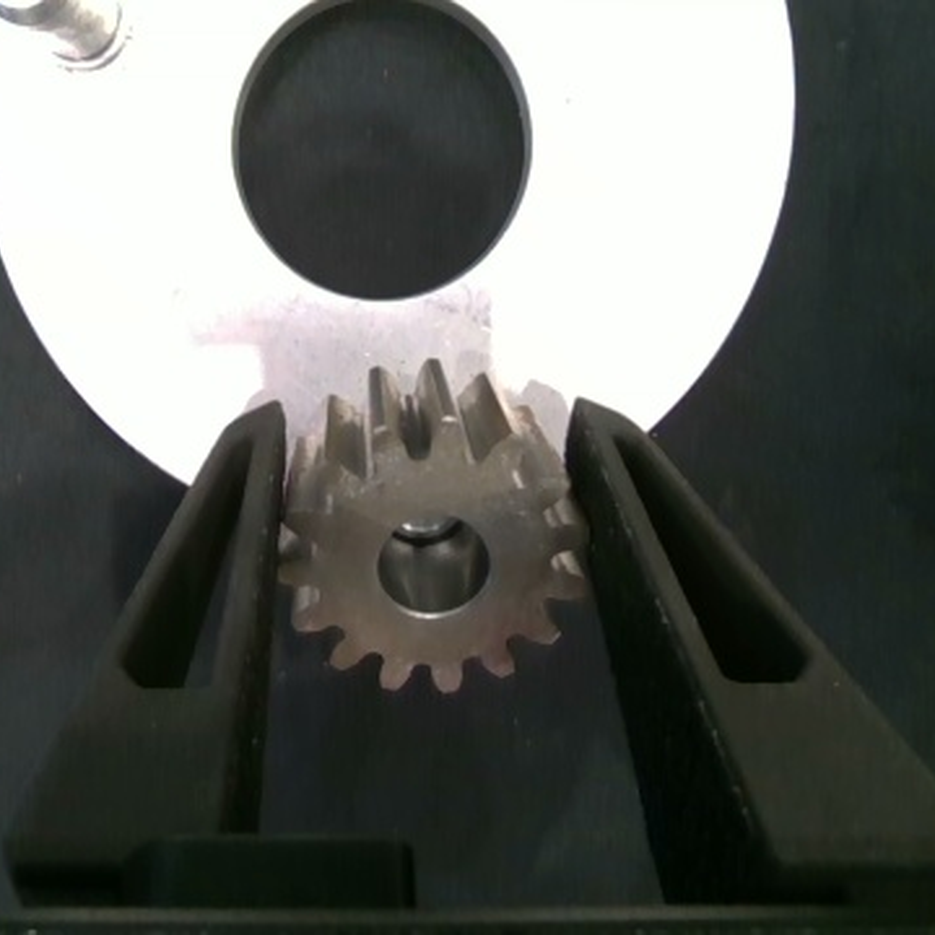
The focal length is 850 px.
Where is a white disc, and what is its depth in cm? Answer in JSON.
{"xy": [188, 333], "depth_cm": 14.9}
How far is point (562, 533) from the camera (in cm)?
10.6
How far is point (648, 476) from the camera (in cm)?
10.1
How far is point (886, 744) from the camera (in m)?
0.069
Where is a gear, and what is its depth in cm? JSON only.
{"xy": [429, 515], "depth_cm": 10.5}
